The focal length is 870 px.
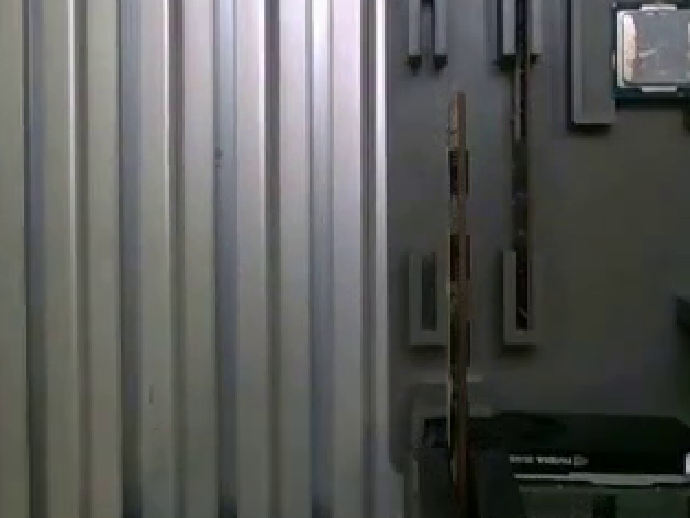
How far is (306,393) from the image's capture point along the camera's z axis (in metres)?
0.36

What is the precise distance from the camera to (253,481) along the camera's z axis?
0.37 m

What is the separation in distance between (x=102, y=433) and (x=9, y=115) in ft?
0.45

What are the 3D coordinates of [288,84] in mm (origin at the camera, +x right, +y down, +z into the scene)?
(-23, -72, 354)

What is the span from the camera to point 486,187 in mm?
345

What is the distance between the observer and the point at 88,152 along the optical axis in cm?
36.2

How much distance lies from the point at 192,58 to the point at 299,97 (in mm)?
47

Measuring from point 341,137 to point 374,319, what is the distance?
0.249 ft

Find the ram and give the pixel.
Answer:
(458, 288)

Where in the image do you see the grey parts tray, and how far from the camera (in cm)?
(638,244), 34.2 cm

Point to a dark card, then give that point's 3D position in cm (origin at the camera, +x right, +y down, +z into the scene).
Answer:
(585, 446), at (7.9, 6.1, 28.4)

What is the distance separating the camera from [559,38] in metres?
0.34

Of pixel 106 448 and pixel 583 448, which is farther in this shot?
pixel 106 448

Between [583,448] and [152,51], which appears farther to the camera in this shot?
[152,51]

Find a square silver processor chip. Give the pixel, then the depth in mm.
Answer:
(655, 44), 323 mm

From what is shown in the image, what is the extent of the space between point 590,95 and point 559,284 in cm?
7.6

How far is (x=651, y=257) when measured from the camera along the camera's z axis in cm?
34.2

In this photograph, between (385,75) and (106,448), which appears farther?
(106,448)

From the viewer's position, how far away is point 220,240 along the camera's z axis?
1.185 ft

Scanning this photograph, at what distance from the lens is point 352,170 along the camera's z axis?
0.35 m

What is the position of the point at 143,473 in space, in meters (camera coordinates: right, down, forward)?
(-0.083, 0.089, 0.371)
